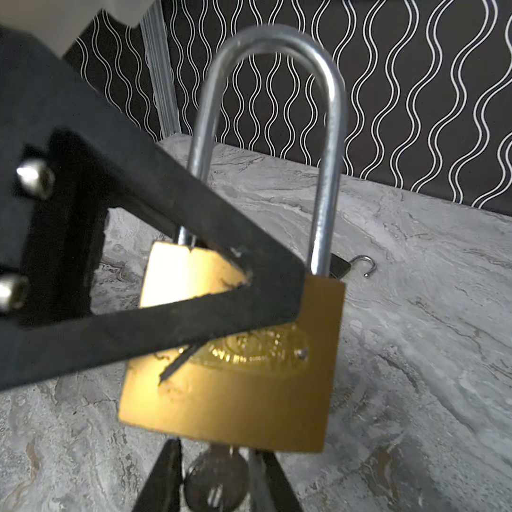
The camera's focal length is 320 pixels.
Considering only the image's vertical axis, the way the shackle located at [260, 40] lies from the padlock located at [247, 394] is up.
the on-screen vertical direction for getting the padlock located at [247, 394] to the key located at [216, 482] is down
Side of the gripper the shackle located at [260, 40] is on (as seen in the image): right
